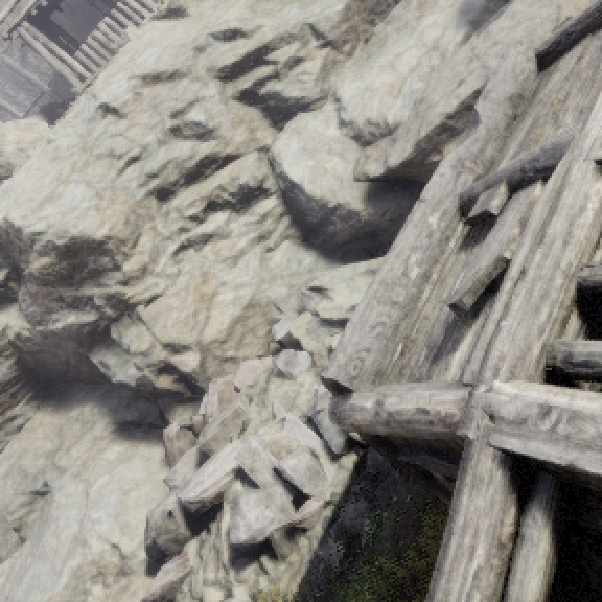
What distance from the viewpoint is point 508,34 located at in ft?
31.9

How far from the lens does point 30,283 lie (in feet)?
47.9

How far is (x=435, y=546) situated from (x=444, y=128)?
5.93 metres

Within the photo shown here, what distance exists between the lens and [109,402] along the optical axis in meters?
15.9

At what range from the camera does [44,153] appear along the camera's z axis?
49.7 feet

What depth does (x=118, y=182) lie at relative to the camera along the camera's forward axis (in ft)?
46.2

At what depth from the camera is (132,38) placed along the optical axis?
17.3 m

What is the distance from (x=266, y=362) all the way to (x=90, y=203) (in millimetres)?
4744

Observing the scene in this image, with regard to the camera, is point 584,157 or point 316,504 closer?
point 584,157

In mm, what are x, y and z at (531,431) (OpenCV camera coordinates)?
(1286, 698, 3737)

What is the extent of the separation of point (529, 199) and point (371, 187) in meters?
7.55

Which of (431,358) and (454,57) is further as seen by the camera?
(454,57)

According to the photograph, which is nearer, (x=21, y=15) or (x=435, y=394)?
(x=435, y=394)

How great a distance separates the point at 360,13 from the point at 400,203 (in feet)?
18.4

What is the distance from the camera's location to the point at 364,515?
9662mm

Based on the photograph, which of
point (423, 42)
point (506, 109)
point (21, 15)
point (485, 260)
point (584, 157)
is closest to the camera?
point (584, 157)

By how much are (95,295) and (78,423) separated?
3550 mm

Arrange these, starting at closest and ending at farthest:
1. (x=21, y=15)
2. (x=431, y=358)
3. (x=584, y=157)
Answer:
(x=584, y=157)
(x=431, y=358)
(x=21, y=15)

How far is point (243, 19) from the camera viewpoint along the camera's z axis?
14510 millimetres

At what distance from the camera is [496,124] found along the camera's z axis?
6.82 meters

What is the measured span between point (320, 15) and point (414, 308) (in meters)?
10.5

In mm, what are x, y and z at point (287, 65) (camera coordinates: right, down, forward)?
(-284, -5215, 14202)

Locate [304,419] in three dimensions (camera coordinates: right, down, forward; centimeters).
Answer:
(10, 179, 1112)
